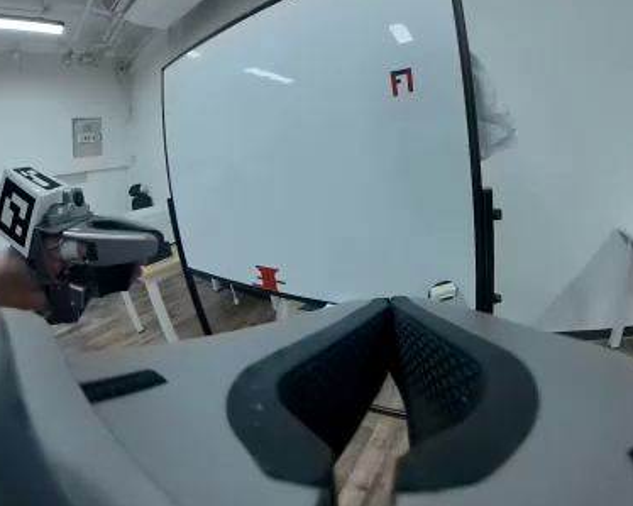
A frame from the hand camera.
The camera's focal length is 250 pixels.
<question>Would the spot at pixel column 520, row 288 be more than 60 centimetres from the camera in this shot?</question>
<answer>Yes.</answer>
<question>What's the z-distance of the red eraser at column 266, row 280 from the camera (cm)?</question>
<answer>90.8 centimetres or so.</answer>
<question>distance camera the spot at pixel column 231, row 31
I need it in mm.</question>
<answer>I'd say 641 millimetres.</answer>
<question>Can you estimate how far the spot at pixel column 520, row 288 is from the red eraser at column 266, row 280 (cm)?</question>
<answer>About 136.6 centimetres, straight-line.</answer>
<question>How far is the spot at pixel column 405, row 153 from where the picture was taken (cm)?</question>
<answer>It's about 48.6 centimetres away.</answer>
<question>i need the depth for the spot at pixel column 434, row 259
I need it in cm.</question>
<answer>The camera is 54.6 centimetres from the spot at pixel column 434, row 259.</answer>
